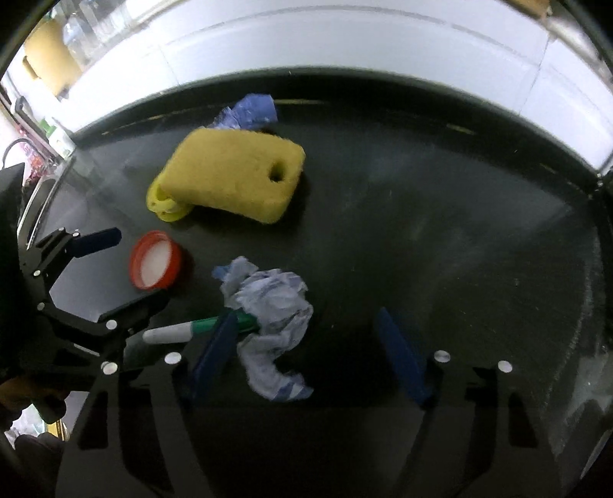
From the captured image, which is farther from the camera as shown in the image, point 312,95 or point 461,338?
point 312,95

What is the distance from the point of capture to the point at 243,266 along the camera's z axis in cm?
13.8

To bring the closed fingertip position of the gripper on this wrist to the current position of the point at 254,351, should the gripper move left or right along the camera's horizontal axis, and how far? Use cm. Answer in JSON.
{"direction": "left", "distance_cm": 3.2}

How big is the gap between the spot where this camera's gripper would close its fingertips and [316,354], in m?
0.028

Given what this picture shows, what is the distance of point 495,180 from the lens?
0.167 meters

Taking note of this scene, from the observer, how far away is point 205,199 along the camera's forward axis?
151 millimetres

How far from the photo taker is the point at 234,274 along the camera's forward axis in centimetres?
13.5

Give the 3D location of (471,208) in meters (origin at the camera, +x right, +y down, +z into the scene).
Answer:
(0.135, -0.036, 0.160)

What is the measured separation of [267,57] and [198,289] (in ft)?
0.830

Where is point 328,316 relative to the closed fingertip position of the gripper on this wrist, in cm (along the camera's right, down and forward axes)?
(1.1, 0.5, 1.5)

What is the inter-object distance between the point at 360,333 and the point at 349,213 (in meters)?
0.085

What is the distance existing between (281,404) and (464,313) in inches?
5.32

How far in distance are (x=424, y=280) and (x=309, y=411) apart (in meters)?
0.113

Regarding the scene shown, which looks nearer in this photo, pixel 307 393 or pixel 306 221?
pixel 307 393

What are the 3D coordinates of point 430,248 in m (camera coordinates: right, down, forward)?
(0.087, -0.002, 0.152)

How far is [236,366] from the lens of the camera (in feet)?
0.454

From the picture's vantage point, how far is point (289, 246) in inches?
6.54

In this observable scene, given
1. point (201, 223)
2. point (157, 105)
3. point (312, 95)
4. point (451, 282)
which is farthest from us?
point (157, 105)

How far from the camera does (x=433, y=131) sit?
19.5 cm

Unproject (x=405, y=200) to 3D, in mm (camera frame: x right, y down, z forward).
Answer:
(75, -40, 169)

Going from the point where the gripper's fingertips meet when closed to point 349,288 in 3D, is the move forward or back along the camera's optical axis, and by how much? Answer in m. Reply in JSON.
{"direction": "forward", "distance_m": 0.020}

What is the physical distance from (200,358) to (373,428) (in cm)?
11.4

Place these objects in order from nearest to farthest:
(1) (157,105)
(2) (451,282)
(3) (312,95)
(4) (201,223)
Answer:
(2) (451,282) < (4) (201,223) < (3) (312,95) < (1) (157,105)

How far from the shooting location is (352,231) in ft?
0.539

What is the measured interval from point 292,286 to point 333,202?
8.0 cm

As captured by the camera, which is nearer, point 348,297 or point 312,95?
point 348,297

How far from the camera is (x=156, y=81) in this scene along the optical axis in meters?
0.233
